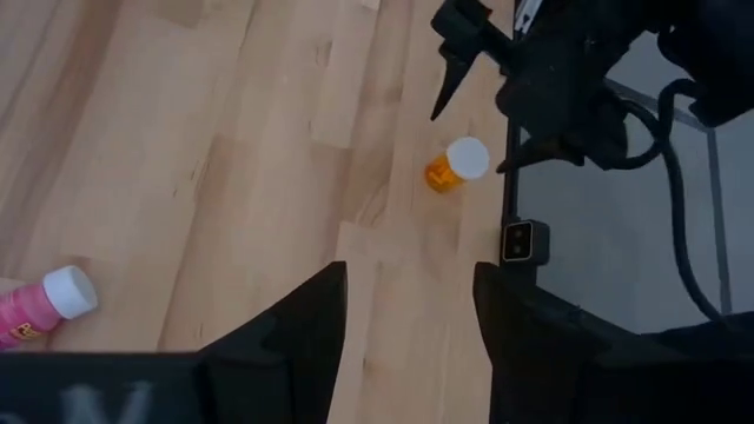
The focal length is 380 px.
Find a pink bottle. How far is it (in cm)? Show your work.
Pixel: (59, 299)
Opposite edges: (32, 285), (51, 329)
Size in the image = √((51 - 32)² + (329 - 285)²) = 48 px
Real size ≈ 3.5 cm
Distance = focal length × real size / size in the image = 380 × 3.5 / 48 = 27.7 cm
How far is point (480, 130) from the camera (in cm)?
48.7
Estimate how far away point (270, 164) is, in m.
0.389
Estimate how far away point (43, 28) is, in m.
0.345
